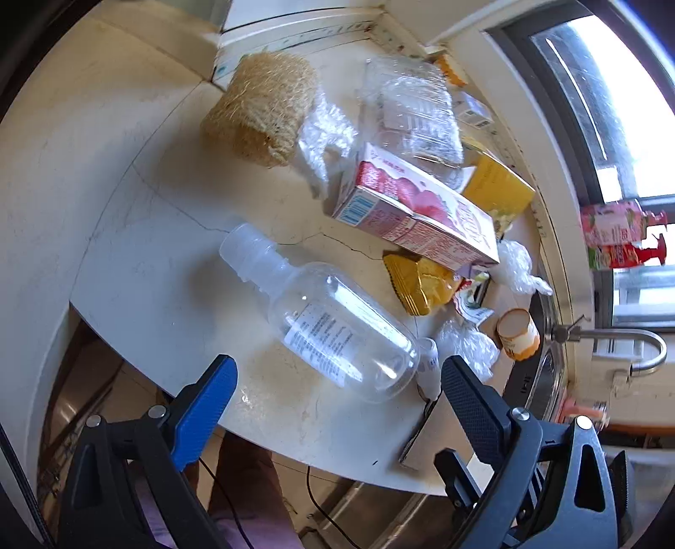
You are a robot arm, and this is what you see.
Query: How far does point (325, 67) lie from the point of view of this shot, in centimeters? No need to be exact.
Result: The camera is 19 cm from point (325, 67).
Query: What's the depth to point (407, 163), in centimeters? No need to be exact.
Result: 18 cm or so.
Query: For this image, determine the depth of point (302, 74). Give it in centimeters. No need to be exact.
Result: It's about 13 cm away.
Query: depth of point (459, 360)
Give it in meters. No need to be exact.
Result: Somewhere near 0.10 m.
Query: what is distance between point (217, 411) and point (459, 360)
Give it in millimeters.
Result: It's about 103 mm.
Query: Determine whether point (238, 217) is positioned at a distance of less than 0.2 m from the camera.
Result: yes
